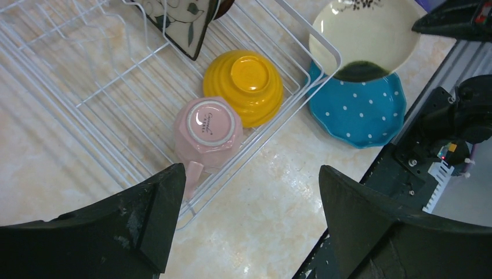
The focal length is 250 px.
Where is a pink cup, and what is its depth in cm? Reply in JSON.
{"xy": [207, 123], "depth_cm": 25.1}
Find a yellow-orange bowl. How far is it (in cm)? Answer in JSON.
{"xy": [241, 78], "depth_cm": 34.2}
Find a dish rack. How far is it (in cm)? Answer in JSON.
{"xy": [87, 55], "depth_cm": 37.4}
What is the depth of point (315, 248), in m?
0.384
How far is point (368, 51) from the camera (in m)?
0.369
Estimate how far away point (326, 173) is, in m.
0.132
